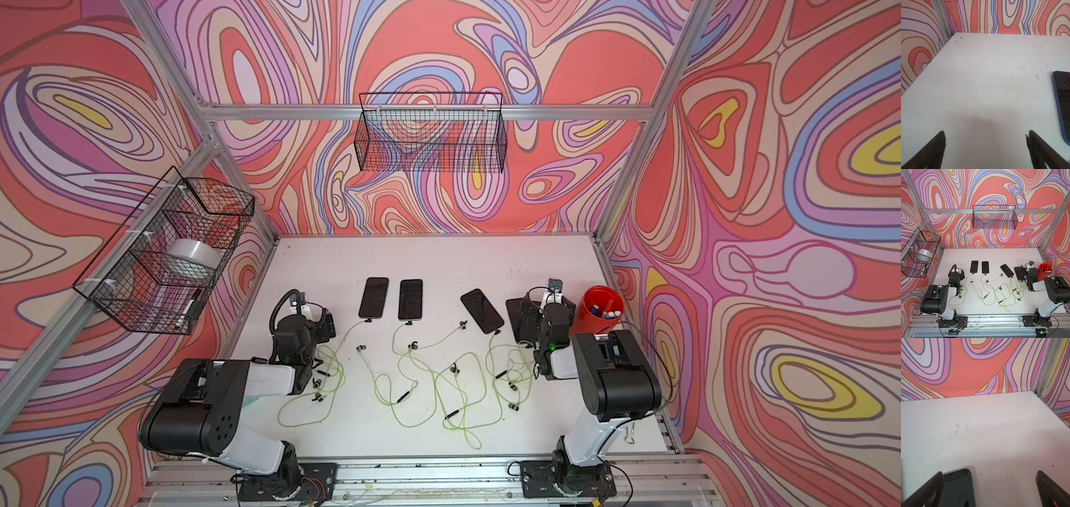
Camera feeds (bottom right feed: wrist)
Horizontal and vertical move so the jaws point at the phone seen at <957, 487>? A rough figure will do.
2 inches left, then 3 inches down.
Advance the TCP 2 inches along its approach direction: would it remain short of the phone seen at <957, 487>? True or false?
False.
